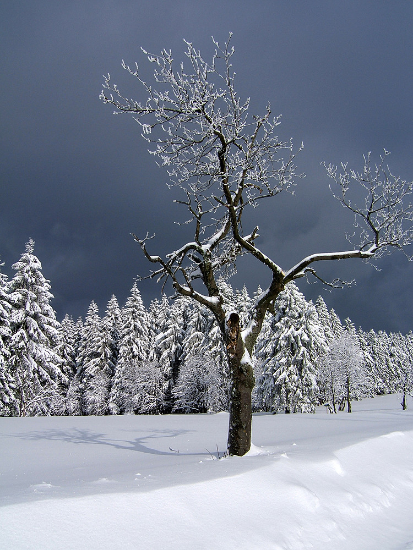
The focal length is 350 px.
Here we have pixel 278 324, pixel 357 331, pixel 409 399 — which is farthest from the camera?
pixel 357 331

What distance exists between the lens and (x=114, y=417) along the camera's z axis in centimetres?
2150

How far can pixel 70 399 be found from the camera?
36812 mm

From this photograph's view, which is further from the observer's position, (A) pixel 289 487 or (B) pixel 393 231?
(B) pixel 393 231

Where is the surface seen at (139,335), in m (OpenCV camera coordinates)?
(-7.66, 6.90, 40.22)

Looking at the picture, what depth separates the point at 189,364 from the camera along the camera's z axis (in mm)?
36656

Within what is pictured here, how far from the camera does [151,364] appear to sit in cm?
3747

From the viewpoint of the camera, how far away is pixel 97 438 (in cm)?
1179

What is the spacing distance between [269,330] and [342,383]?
889 cm

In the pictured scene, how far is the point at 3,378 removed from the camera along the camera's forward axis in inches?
907

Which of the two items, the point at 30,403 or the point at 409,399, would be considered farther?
the point at 409,399

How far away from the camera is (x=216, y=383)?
1405 inches

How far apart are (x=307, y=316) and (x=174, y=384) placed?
1657cm

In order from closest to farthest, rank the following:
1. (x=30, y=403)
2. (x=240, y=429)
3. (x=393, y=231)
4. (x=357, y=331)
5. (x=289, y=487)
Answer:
(x=289, y=487) < (x=240, y=429) < (x=393, y=231) < (x=30, y=403) < (x=357, y=331)

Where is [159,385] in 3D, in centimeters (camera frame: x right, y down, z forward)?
(-506, 1201, 3822)

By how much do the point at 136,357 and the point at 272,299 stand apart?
33.4 m

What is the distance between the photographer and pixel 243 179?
8078mm

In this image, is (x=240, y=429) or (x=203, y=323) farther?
(x=203, y=323)

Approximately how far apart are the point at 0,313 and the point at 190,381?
19933mm

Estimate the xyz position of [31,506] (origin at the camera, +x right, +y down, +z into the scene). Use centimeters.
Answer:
(-133, 175, 266)

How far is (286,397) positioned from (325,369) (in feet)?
18.2

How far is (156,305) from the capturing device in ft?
165

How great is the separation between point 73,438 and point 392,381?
79460mm
